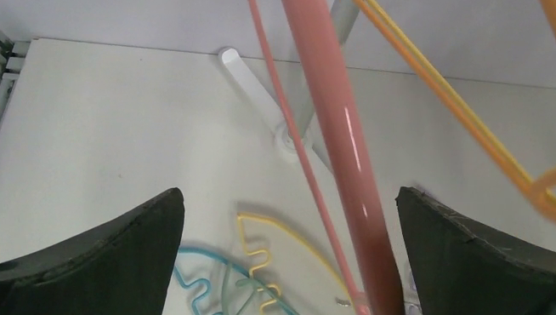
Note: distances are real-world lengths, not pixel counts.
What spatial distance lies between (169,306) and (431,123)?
47.8 centimetres

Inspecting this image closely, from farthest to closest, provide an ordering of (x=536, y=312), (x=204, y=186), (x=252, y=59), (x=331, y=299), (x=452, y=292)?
(x=252, y=59), (x=204, y=186), (x=331, y=299), (x=452, y=292), (x=536, y=312)

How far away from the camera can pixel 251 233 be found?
0.511m

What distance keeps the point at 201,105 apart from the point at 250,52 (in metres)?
0.121

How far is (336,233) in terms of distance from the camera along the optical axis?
51.6 cm

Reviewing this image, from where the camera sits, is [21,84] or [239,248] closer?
[239,248]

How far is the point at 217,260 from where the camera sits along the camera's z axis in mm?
495

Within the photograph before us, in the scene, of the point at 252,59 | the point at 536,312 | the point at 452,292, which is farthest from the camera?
the point at 252,59

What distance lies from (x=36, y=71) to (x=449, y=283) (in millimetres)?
651

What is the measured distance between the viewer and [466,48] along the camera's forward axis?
0.552 meters

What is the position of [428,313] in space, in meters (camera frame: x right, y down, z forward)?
(0.049, 0.050, 0.116)

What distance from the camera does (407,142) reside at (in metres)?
0.576

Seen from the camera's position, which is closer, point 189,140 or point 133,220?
point 133,220

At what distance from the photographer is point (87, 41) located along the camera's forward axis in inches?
23.37

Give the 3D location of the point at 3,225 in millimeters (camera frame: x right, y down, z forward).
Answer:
(-358, 88, 493)

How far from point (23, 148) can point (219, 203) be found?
28.9 cm

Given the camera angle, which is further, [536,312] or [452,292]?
[452,292]

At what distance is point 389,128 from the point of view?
22.93 inches

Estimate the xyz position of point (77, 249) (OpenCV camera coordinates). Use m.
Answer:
(-0.047, 0.022, 0.088)

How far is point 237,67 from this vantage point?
22.73 inches

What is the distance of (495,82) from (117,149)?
2.098 ft

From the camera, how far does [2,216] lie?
1.628 feet

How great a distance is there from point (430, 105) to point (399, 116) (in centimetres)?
6.3
